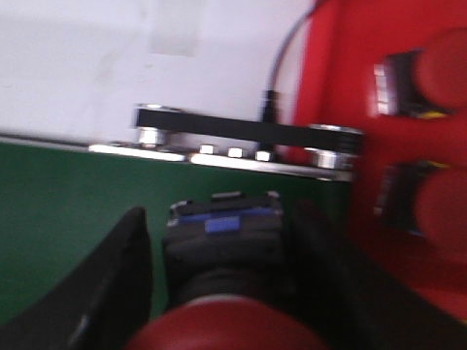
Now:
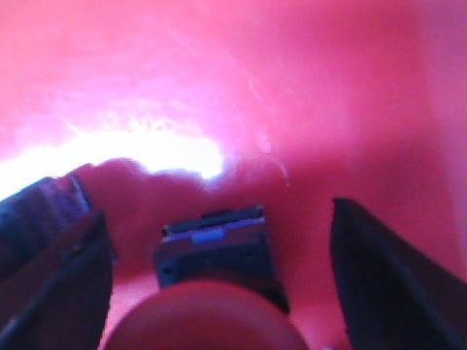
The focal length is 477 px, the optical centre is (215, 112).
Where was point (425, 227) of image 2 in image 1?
out of view
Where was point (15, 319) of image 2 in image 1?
on the gripper
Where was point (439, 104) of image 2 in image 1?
out of view
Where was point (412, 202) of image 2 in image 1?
out of view
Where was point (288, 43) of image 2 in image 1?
out of view
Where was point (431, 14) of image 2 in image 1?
out of view
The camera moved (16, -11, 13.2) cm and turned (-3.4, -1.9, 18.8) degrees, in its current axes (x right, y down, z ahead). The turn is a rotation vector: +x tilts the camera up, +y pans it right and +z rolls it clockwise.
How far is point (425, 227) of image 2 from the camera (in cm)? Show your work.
In image 1: out of view, so can't triangulate
Depth by eye ≈ 14.9 cm
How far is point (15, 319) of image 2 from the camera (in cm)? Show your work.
In image 1: it moves with the camera, so can't triangulate
Depth by eye ≈ 7.1 cm
